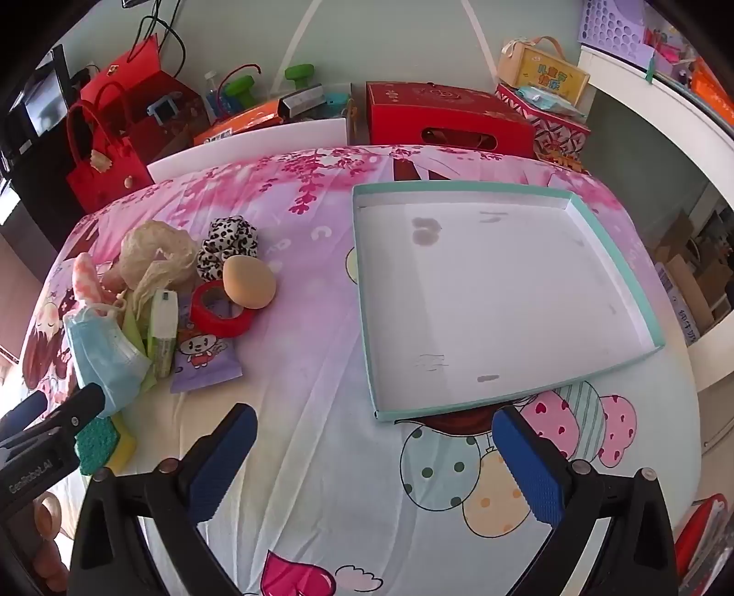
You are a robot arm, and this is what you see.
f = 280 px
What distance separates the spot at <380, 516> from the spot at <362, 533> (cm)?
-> 1.8 cm.
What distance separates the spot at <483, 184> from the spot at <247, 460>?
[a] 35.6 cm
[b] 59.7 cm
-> a
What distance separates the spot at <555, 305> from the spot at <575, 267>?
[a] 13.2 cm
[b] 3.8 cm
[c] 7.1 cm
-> c
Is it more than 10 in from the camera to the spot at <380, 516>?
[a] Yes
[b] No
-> b
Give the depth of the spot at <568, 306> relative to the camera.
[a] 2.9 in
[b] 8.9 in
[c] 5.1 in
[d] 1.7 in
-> b
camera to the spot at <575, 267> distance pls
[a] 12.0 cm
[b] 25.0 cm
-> b
